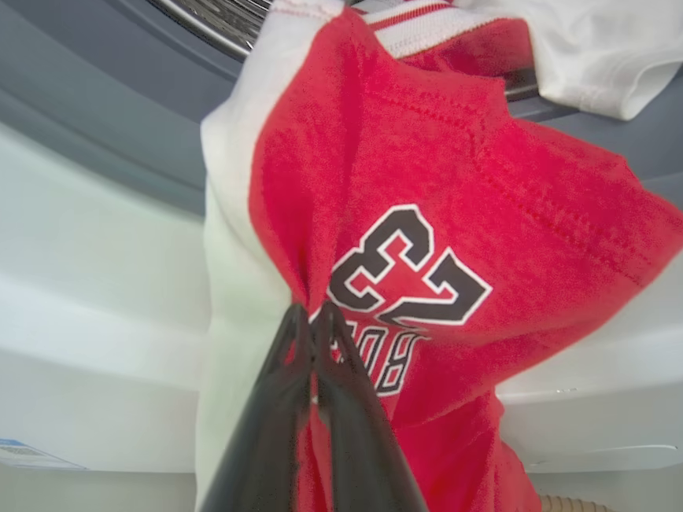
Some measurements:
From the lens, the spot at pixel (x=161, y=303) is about 16 cm away.
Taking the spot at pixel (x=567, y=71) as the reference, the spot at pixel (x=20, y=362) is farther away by 3 cm.
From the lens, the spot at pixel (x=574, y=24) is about 13 cm away.
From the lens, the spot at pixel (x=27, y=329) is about 15 cm away.
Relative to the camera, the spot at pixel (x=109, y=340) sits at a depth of 16 cm.
